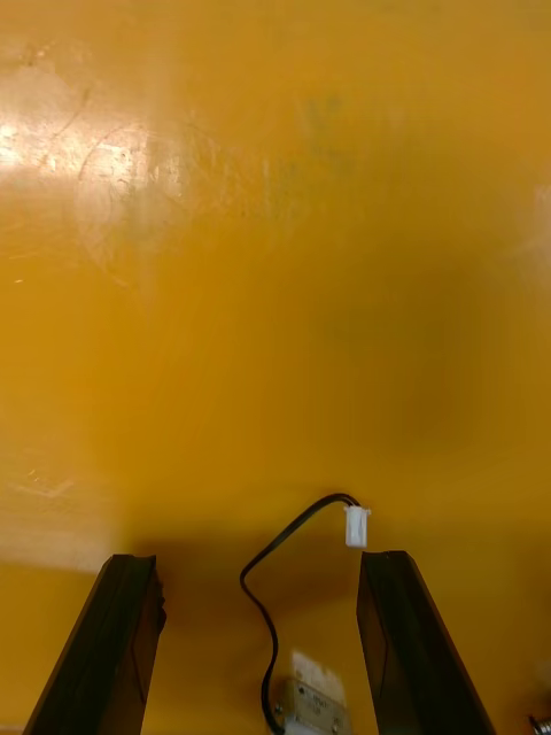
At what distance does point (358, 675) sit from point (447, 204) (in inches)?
4.59

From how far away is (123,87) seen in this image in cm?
7.8

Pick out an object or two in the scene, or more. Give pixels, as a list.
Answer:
- thin black cable (280, 538)

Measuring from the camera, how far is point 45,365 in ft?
0.298

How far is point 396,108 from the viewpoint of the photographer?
0.266 feet

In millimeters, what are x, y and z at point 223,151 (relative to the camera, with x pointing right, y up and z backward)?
(-7, 37, -82)

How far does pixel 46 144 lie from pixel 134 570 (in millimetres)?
83

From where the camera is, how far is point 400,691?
7.2 centimetres

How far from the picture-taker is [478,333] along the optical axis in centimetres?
9.3

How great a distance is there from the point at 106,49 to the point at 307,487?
0.305ft

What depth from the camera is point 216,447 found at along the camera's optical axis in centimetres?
9.7

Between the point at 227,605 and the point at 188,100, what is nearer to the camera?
the point at 188,100

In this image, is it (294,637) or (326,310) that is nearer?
(326,310)

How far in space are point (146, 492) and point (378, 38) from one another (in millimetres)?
99

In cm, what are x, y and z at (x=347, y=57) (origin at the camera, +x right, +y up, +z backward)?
(1.5, 5.3, -7.9)

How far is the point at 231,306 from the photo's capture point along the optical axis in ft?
0.293

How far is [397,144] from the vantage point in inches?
3.25
